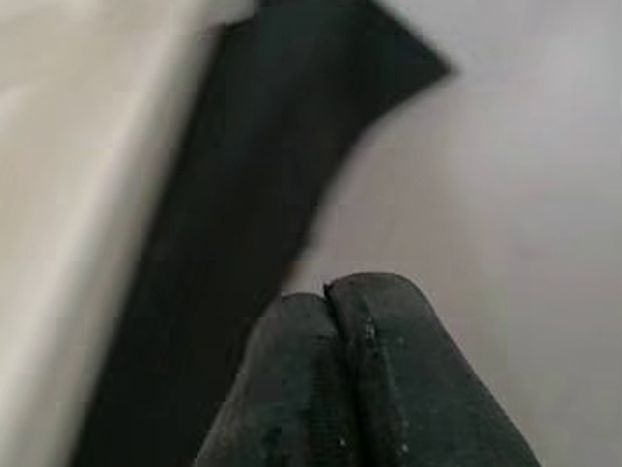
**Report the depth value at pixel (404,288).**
Maybe 89 millimeters.

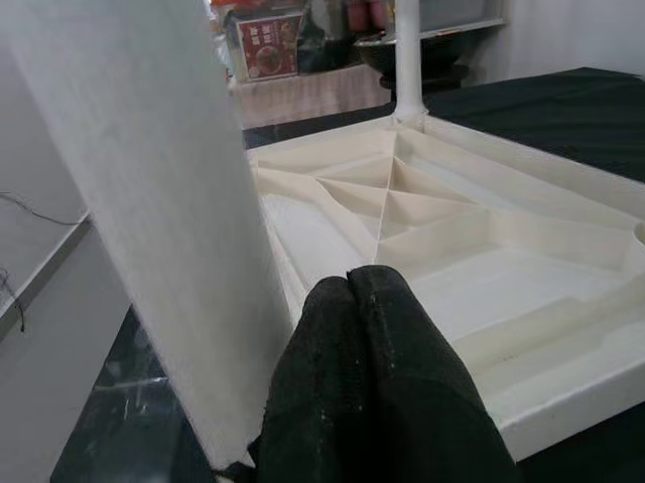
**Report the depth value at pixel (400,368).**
Maybe 62 millimeters.

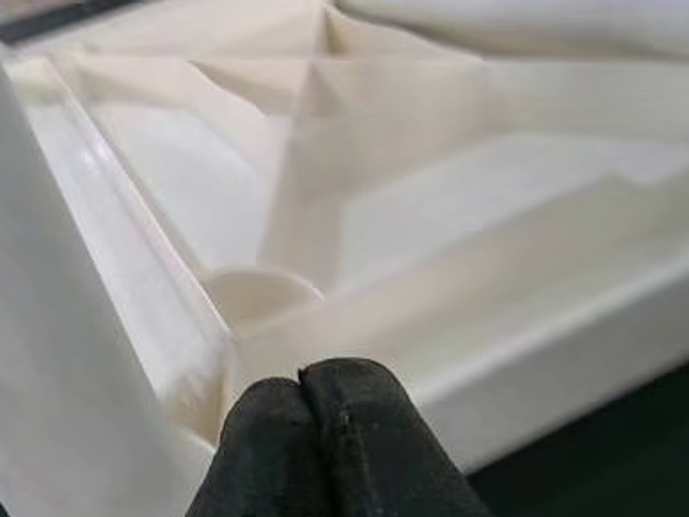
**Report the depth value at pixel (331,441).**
Maybe 74 millimeters.

